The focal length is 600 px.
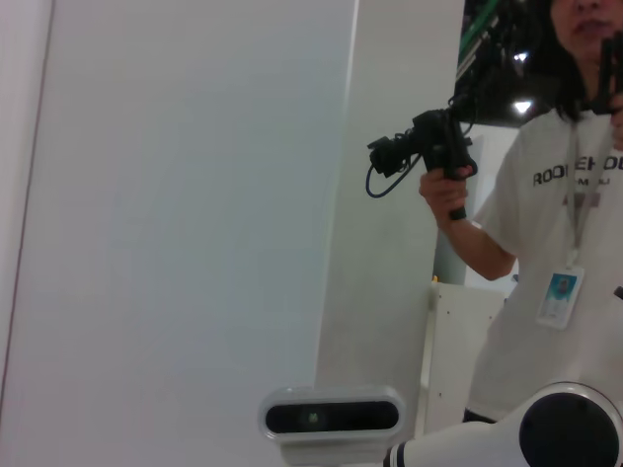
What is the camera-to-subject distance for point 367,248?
6.034 ft

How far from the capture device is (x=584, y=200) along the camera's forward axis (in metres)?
0.96

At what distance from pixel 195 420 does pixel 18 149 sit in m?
0.41

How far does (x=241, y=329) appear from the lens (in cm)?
78.9

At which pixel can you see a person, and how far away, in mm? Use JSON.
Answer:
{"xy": [559, 243], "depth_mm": 981}

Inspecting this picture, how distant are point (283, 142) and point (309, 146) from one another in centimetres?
3.4

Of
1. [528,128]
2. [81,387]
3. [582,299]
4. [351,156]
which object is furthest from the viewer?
[351,156]

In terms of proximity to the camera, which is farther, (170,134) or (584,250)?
(584,250)

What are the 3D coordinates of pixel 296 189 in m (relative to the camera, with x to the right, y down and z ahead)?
(-0.020, -0.059, 0.792)

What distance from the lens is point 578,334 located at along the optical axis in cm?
91.2

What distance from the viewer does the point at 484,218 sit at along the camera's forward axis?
1.13 m

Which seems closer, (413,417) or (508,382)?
(508,382)

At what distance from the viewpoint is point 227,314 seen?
0.79 m

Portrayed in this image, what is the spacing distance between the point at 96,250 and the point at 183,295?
0.12 meters

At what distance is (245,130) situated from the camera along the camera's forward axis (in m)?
0.79

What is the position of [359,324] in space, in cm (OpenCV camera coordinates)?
(14.8, 27.9, 184.2)

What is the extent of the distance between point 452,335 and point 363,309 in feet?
0.89

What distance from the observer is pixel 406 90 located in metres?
1.83
